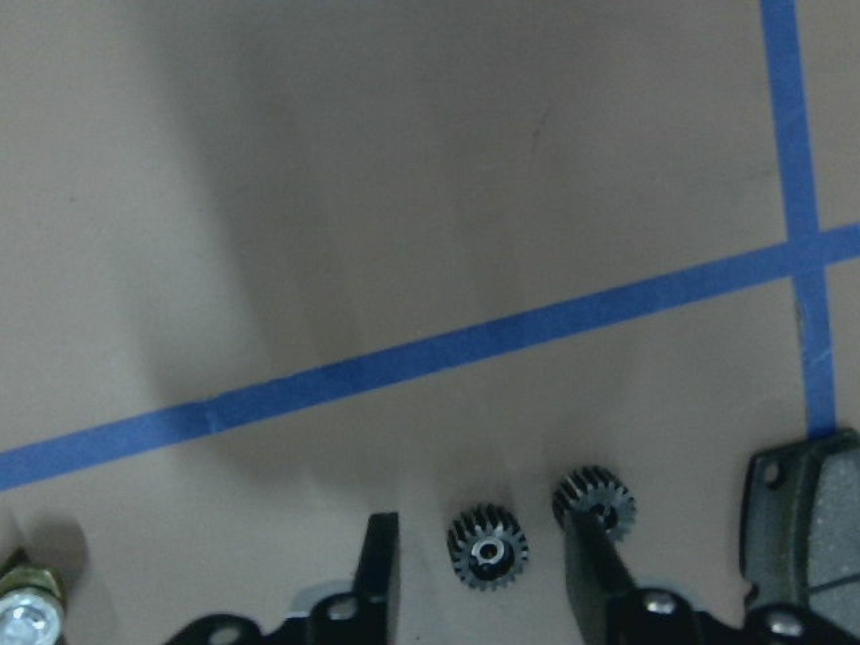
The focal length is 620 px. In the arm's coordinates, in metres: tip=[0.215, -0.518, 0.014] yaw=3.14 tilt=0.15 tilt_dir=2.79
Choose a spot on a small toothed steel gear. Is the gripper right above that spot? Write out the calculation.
Small toothed steel gear: at (488, 547)
Spot straight below the gripper: (470, 521)
Offset right in the image ≈ 0.006 m
Offset up in the image ≈ -0.009 m
Image right, in the arm's axes = (cos(yaw), sin(yaw)) = (cos(3.14), sin(3.14)) = (-1.000, 0.002)
Image up, in the arm's axes = (-sin(yaw), cos(yaw)) = (-0.002, -1.000)
Move = offset right × image right + offset up × image up = 0.006 × (-1.000, 0.002) + (-0.009) × (-0.002, -1.000) = (-0.006, 0.009) m
Goal = tip + move = (0.215, -0.518) + (-0.006, 0.009) = (0.209, -0.509) m
Length of the move = √((-0.006)² + 0.009²) = 0.011 m
Lined up (within 0.02 m)? 0.011 < 0.02, so yes
